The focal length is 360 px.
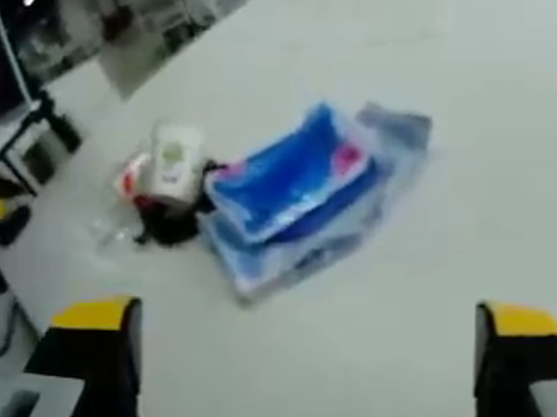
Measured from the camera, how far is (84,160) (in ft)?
2.215

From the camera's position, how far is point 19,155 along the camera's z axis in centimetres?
166.9

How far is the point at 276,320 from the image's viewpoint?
0.258m

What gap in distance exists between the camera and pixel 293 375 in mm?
223

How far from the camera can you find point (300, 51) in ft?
1.878

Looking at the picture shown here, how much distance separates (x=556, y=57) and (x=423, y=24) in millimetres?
230

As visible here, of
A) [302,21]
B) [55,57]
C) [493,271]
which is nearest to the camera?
[493,271]

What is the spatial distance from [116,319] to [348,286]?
18.4 cm

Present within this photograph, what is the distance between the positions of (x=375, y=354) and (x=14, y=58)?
833 millimetres

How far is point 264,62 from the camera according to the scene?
605 millimetres

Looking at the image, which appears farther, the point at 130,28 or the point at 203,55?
the point at 130,28

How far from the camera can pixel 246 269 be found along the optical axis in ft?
0.917

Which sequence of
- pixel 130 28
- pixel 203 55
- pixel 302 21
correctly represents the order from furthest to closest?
pixel 130 28
pixel 203 55
pixel 302 21

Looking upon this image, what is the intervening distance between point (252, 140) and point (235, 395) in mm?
300

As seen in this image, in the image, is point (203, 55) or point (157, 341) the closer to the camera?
point (157, 341)

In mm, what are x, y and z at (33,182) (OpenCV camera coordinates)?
(-1312, -76, 1610)

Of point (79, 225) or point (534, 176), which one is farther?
point (79, 225)

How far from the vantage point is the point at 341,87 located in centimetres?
43.6

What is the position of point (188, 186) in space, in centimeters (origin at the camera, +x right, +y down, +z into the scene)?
(-9.3, -2.1, 36.5)

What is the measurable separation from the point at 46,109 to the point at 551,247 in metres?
1.053

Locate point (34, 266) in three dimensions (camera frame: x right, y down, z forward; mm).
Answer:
(-377, 107, 467)

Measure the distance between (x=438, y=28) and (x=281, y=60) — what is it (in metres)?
0.267

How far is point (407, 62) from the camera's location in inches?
16.29
